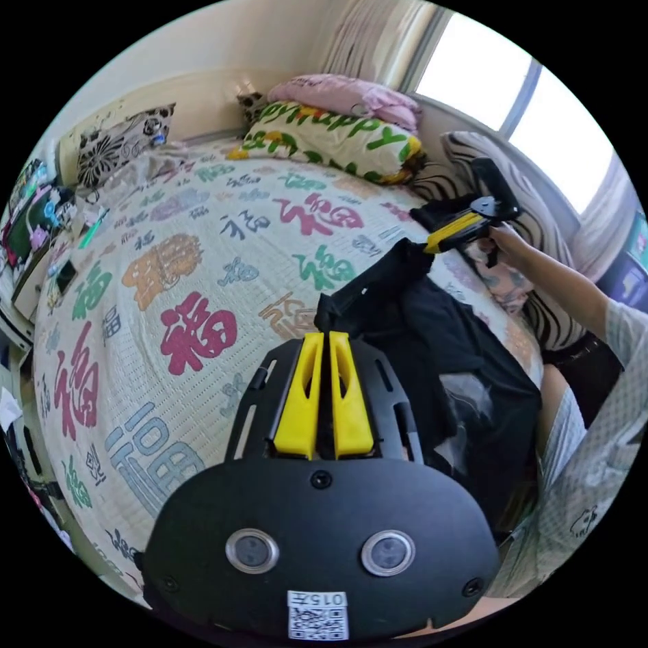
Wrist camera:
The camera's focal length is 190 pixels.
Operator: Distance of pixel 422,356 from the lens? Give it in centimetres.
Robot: 31.3
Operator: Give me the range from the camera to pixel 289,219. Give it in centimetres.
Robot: 44.5
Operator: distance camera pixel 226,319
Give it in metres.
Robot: 0.292
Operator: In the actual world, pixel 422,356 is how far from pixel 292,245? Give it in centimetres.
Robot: 34.2
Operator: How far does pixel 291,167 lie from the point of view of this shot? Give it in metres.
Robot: 0.654
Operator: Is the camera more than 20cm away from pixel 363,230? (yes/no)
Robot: yes
